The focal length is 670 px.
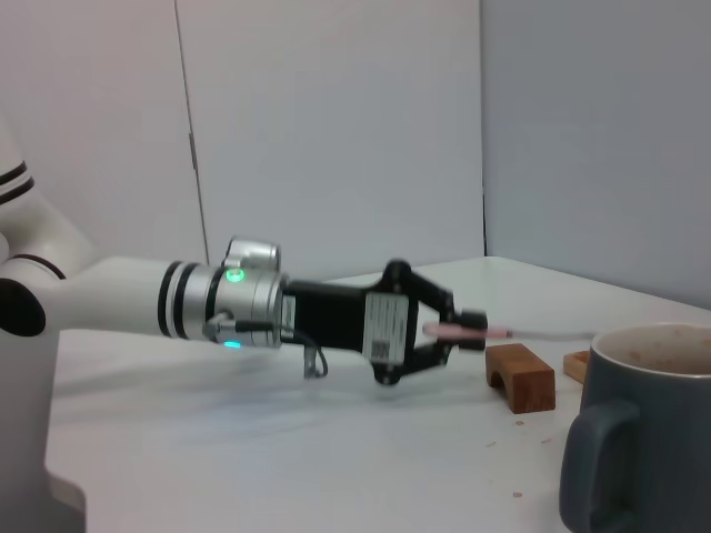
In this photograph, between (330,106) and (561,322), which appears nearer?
(561,322)

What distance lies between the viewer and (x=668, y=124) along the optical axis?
68.7 centimetres

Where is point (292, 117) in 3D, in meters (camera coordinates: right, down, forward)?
(-0.090, -0.194, 0.865)

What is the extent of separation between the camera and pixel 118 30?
781 mm

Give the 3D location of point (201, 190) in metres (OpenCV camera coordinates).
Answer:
(-0.202, -0.097, 0.844)

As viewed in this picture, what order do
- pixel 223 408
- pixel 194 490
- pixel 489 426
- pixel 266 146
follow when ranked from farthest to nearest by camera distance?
1. pixel 266 146
2. pixel 223 408
3. pixel 489 426
4. pixel 194 490

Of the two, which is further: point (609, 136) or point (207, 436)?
point (609, 136)

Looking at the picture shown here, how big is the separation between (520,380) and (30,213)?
360 millimetres

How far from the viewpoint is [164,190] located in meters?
0.830

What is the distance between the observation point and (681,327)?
1.165 ft

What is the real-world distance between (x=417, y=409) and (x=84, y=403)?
0.261 meters

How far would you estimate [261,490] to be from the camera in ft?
1.259

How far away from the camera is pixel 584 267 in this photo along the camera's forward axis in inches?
32.54

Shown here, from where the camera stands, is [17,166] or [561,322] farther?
[561,322]

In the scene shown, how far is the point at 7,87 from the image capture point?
2.467 feet

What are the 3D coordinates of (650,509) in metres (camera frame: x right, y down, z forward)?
(0.125, 0.105, 0.296)

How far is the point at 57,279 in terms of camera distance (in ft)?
1.573

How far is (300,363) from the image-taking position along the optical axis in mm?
590

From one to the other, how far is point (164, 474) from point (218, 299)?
124 millimetres

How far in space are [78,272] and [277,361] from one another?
0.188 metres

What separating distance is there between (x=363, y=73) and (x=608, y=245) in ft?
1.243

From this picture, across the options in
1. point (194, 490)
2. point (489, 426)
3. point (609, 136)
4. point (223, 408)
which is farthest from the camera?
point (609, 136)

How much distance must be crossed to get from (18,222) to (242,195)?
400mm
